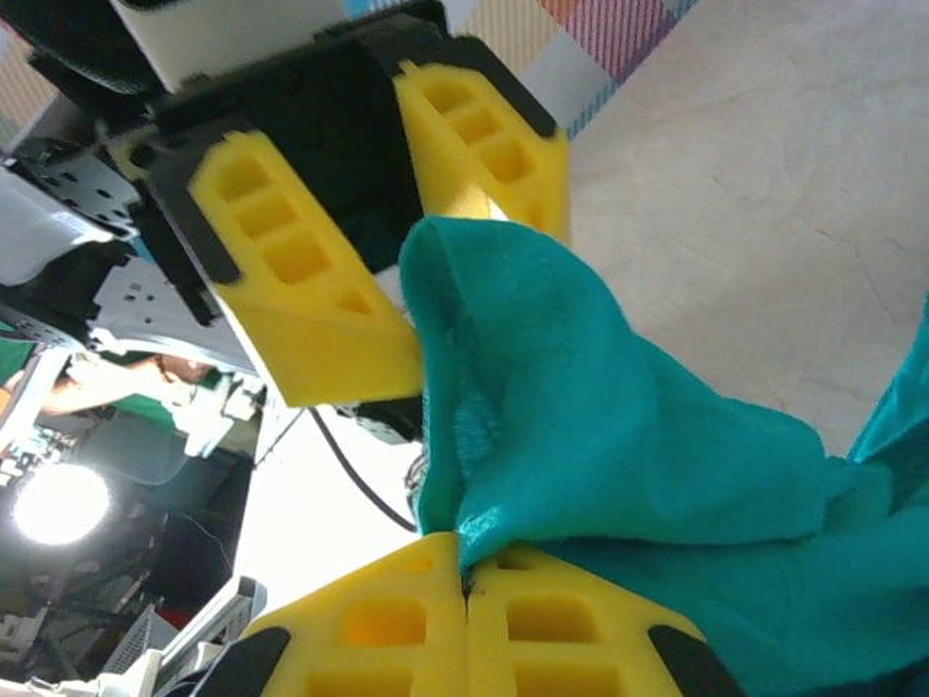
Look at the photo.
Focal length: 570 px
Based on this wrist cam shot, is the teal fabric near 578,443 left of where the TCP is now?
Nope
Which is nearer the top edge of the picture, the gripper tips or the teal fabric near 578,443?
The teal fabric near 578,443
